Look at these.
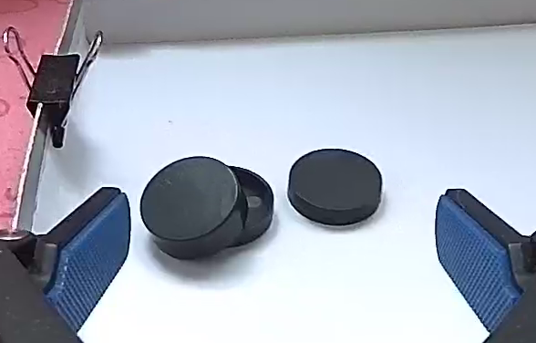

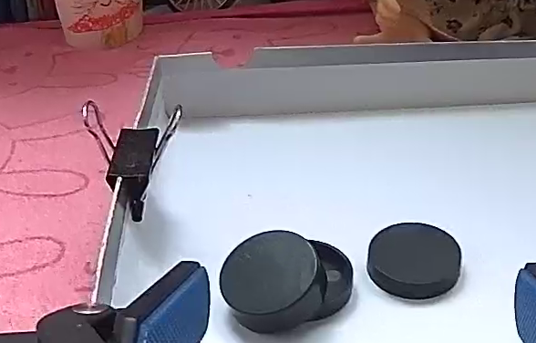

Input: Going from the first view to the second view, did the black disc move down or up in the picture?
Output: down
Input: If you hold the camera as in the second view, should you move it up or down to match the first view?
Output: down
